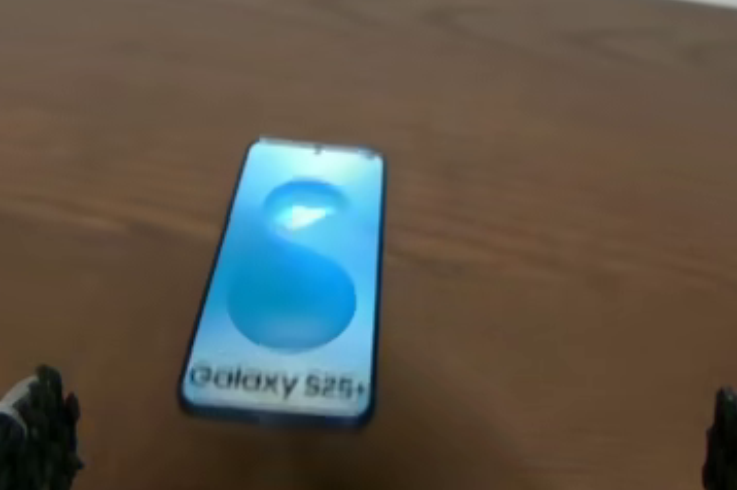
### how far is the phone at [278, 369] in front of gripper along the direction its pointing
13.5 cm

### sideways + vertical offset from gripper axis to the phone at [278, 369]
4.6 cm to the left; 10.6 cm down

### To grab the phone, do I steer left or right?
Left

